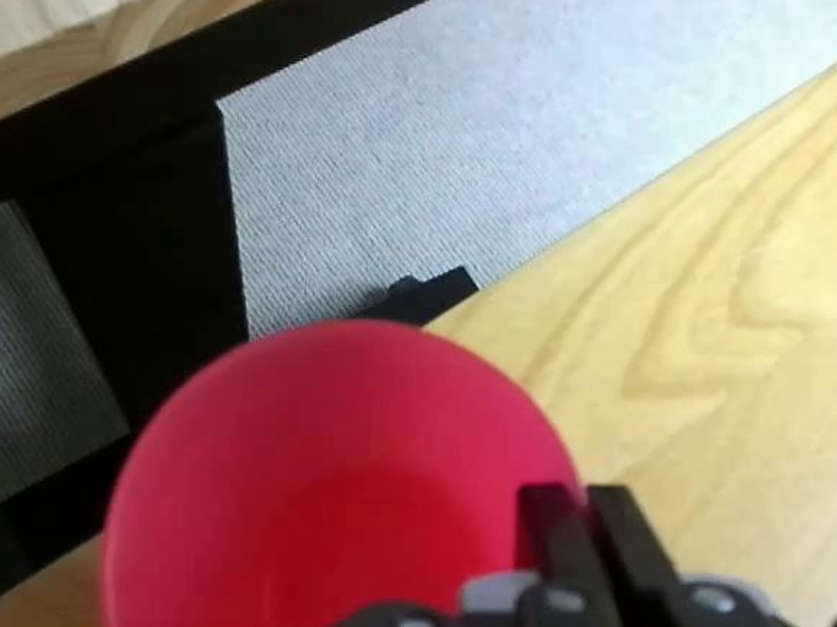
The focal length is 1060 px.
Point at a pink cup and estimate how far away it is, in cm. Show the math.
Pixel: (327, 462)
Edge pixels: (101, 581), (530, 402)
Size in pixels = √((530 − 101)² + (581 − 402)²) = 465 px
Actual size ≈ 7.9 cm
Distance from the camera = focal length × actual size / size in pixels = 1060 × 7.9 / 465 = 18.0 cm
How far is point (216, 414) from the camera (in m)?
0.183
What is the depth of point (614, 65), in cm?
125.9
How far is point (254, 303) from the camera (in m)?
1.153
